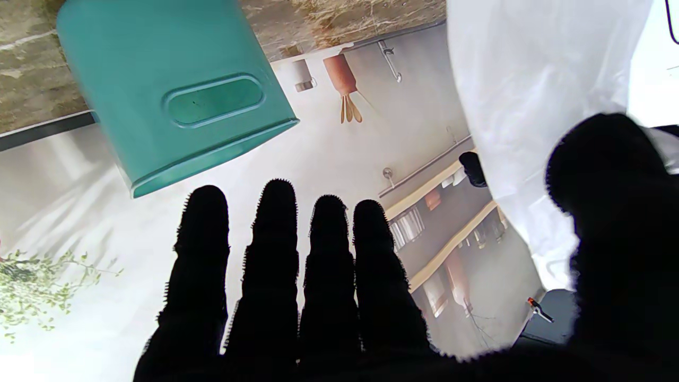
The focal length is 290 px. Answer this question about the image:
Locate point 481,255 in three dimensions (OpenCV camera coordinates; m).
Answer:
(0.503, 0.219, 0.954)

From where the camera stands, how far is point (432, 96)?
0.880 metres

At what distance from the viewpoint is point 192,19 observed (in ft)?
0.780

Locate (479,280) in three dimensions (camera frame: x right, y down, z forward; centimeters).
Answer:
(48.9, 29.7, 94.1)

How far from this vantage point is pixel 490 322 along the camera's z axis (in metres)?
0.957

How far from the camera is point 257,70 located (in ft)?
0.852

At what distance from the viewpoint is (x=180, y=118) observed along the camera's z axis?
0.217m

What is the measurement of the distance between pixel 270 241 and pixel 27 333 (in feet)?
1.930

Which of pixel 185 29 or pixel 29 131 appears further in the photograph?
pixel 29 131

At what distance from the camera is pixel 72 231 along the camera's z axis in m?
0.463

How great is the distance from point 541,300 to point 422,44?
103.5 centimetres

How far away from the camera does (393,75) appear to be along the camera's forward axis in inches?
31.95

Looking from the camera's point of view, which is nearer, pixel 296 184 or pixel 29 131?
pixel 29 131

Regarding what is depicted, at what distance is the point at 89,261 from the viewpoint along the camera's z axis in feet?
1.562

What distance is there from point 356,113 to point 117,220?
56.2 centimetres

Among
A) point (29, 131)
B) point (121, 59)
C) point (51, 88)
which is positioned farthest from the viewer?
point (29, 131)

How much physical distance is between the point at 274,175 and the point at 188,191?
0.580 feet

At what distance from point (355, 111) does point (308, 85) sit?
0.449 ft

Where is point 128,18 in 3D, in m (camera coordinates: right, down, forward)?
(-0.150, -0.128, 0.214)

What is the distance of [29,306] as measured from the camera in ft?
1.426

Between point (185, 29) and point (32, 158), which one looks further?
point (32, 158)

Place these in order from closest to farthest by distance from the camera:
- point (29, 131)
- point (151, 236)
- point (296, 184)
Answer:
point (29, 131) → point (151, 236) → point (296, 184)

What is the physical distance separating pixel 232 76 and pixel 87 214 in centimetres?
41.4
